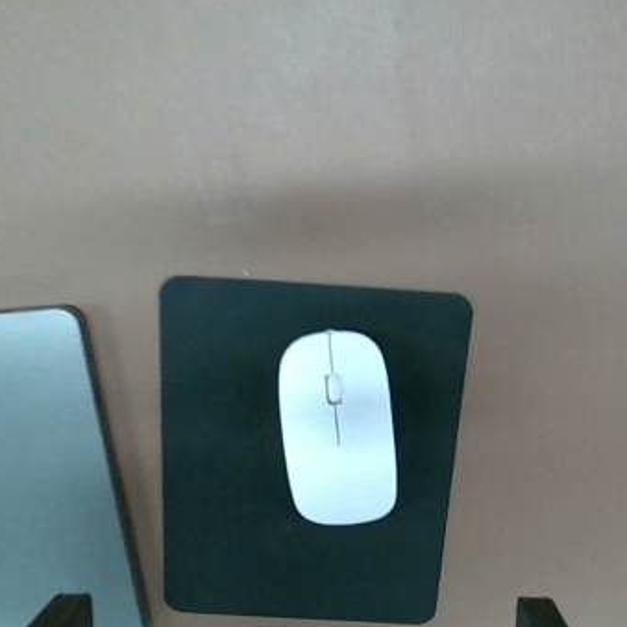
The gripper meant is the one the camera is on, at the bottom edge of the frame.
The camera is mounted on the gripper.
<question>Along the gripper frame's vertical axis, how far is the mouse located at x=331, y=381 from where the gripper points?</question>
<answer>24 mm up</answer>
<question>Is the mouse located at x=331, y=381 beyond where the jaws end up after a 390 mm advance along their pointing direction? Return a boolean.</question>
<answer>False</answer>
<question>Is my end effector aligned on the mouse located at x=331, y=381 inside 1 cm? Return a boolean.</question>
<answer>False</answer>
